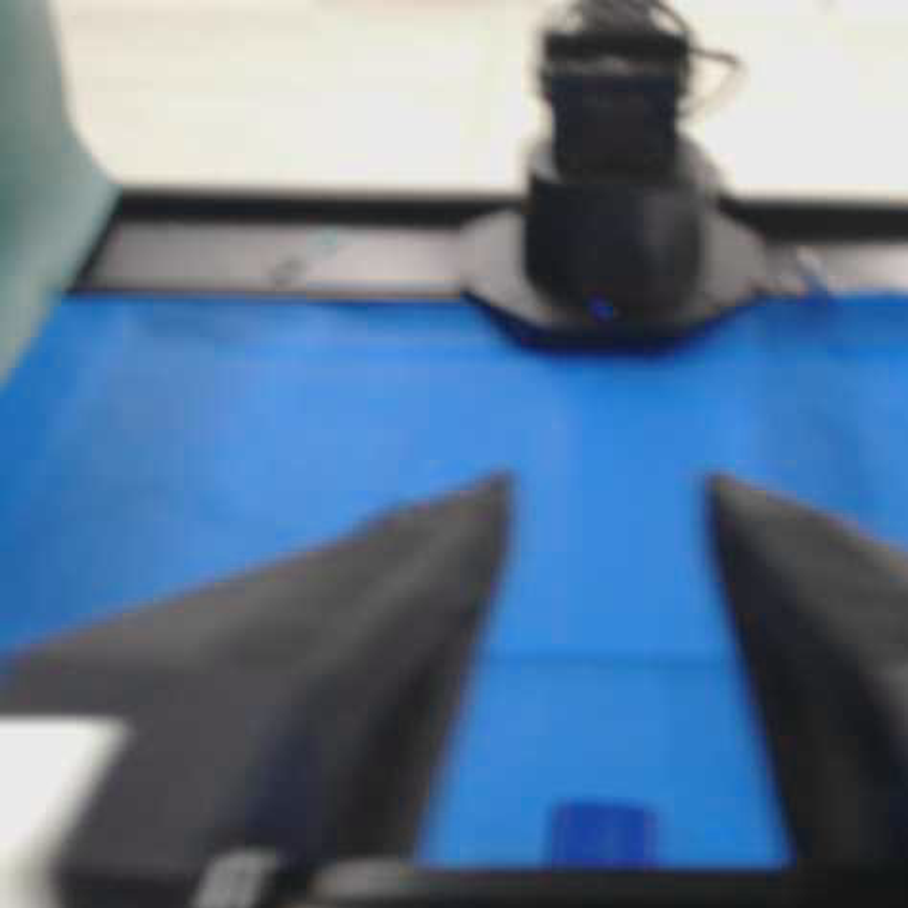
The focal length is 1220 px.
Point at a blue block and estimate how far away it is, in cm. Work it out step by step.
Pixel: (604, 834)
Edge pixels: (548, 834), (656, 834)
Span in the image = 656 - 548 = 108 px
True span: about 3.7 cm
Distance = focal length * true span / span in the image = 1220 * 3.7 / 108 = 41.8 cm
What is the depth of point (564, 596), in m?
0.570
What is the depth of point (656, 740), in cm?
50.1
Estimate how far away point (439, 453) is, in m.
0.661
